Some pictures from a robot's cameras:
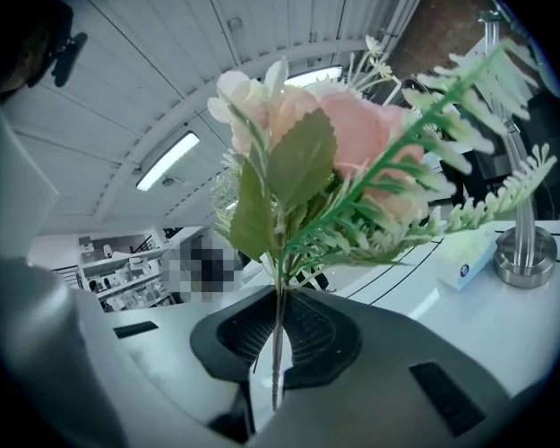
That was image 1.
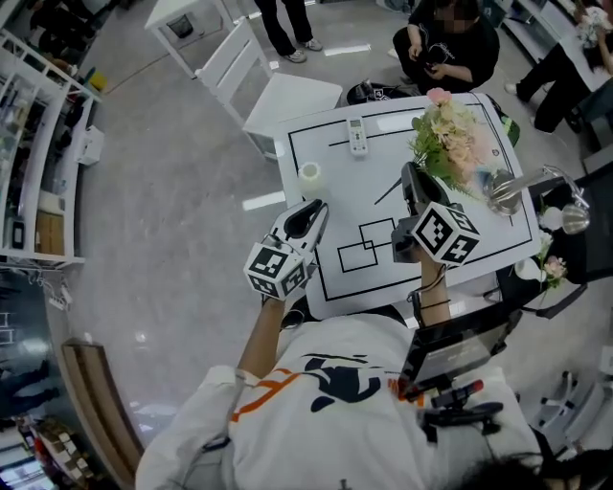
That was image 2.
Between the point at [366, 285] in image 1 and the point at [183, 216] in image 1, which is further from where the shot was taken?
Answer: point at [183, 216] in image 1
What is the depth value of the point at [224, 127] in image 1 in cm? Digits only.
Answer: 183
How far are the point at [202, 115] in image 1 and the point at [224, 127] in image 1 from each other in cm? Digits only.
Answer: 47
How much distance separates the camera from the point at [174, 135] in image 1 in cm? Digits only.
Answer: 139
